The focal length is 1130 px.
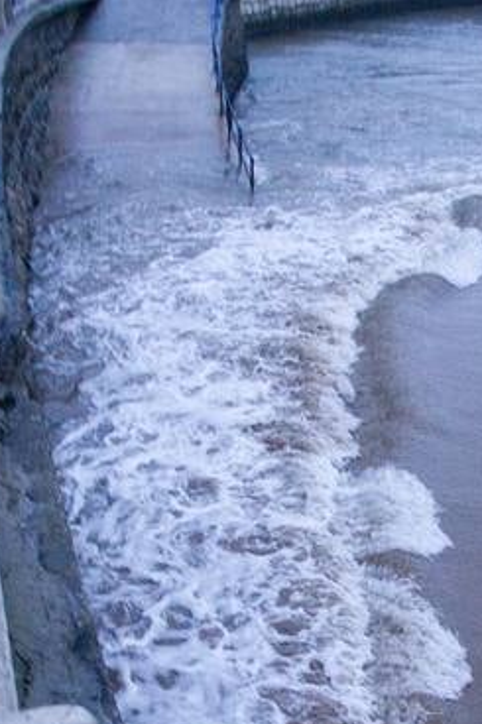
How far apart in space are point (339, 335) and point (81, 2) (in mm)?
19060

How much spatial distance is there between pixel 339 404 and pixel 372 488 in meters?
1.38

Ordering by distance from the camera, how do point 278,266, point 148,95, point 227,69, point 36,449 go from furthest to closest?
1. point 227,69
2. point 148,95
3. point 278,266
4. point 36,449

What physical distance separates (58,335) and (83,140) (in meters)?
8.29

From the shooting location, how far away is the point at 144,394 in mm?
8149

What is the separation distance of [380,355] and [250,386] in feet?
4.45

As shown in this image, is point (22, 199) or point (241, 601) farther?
point (22, 199)

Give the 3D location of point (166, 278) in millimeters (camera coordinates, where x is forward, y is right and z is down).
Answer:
(10938, -675, -740)

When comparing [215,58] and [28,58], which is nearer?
[28,58]

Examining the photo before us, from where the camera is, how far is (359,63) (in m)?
33.1

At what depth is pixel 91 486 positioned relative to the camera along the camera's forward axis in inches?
267

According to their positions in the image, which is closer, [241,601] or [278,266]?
[241,601]

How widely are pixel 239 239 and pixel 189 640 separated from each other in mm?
7621

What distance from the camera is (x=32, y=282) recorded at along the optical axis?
1092cm

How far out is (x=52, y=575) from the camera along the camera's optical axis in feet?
15.1

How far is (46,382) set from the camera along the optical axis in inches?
332

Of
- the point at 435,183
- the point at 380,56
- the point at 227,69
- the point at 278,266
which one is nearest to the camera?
the point at 278,266

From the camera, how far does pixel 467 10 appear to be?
198 ft

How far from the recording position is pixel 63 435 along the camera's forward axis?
7530 millimetres

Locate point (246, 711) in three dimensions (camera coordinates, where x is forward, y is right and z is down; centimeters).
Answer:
(470, 1, 149)

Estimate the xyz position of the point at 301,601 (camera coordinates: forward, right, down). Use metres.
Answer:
(5.53, 0.30, 1.18)

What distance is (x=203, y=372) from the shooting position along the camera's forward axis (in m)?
8.54

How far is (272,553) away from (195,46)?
61.6ft
